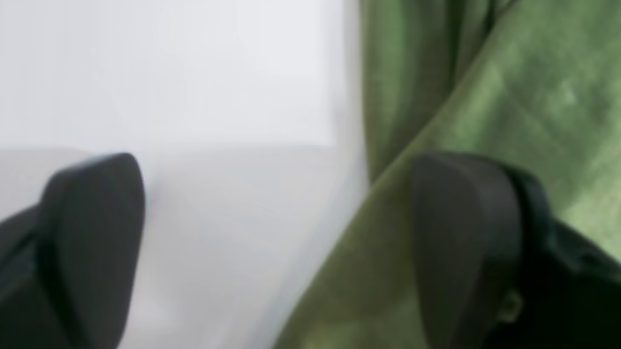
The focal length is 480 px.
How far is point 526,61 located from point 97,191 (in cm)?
10.3

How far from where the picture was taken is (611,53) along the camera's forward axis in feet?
0.41

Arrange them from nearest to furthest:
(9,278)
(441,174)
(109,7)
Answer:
(9,278)
(441,174)
(109,7)

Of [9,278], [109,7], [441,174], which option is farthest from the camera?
[109,7]

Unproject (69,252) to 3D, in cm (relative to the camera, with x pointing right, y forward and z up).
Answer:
(-3.9, 7.6, -1.3)

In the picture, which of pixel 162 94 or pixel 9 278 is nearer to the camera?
pixel 9 278

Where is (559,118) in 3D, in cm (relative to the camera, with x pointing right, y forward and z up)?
(6.0, 12.1, 1.3)

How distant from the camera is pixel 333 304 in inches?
4.69

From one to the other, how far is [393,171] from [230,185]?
4.1 centimetres

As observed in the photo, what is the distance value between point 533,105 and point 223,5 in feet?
0.27

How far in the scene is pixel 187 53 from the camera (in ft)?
0.40

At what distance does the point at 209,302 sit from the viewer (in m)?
0.12

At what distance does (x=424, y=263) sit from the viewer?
0.09 m

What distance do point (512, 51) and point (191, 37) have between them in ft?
0.26

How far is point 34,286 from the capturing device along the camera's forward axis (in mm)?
71

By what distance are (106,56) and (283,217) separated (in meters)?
0.06

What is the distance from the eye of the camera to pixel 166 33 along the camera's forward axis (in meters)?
0.12

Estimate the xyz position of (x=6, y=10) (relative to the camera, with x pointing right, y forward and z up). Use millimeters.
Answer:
(-73, 115, 39)

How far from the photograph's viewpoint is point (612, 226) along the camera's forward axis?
0.403ft

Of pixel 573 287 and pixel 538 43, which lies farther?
pixel 538 43

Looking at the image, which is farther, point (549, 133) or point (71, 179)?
point (549, 133)

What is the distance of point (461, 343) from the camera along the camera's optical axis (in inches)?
3.21
